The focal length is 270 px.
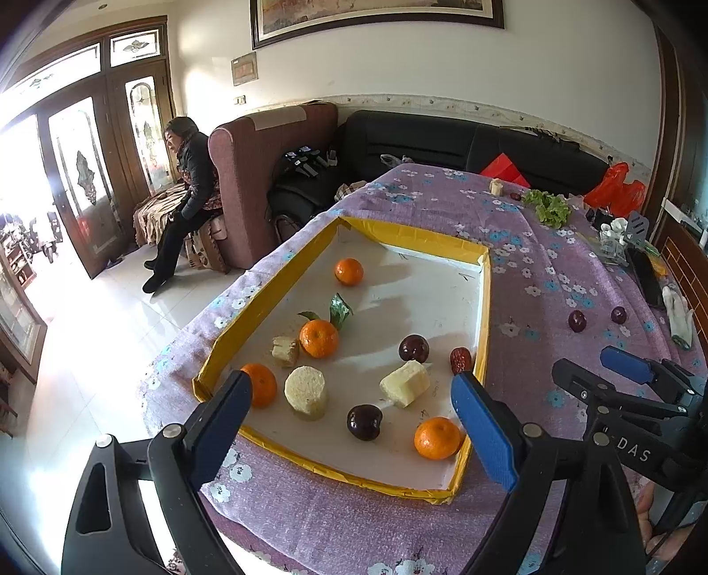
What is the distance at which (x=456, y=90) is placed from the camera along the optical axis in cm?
124.0

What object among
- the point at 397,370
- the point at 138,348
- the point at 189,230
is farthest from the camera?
the point at 189,230

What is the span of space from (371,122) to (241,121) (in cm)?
80.6

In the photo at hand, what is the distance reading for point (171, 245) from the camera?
1.490 m

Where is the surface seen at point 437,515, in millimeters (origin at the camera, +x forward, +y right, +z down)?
(143, 61, 157)

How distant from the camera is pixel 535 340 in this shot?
26.3cm

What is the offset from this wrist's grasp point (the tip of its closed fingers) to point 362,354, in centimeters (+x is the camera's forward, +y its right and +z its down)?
(13.2, 1.0, 2.0)

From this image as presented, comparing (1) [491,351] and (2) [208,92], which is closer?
(1) [491,351]

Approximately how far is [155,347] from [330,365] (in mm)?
1425

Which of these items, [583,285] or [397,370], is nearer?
[397,370]

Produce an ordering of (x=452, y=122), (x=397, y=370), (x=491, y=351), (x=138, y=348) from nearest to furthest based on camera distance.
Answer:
(x=397, y=370)
(x=491, y=351)
(x=138, y=348)
(x=452, y=122)

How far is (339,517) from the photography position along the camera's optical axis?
145mm

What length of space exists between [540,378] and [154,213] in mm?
2400

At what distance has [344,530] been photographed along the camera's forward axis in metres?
0.139

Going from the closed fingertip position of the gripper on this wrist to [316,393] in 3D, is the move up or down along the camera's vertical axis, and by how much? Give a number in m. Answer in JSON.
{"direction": "down", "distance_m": 0.039}

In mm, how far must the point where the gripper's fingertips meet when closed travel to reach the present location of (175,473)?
95

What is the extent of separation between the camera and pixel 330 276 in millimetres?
350

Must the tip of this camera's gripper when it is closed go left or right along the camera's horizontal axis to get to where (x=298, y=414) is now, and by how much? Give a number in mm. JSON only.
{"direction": "left", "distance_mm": 44}

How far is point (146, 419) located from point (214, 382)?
100 millimetres

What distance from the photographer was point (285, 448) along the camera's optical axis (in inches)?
7.26

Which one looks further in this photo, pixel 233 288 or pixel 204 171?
pixel 204 171

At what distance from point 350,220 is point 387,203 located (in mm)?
157

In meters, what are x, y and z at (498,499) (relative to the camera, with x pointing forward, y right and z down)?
(0.145, 0.114, 0.158)

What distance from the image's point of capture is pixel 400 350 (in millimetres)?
248

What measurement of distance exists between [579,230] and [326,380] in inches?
25.36

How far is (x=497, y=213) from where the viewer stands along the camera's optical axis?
0.503 metres

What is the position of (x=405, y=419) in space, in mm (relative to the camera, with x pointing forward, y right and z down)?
(209, 45, 102)
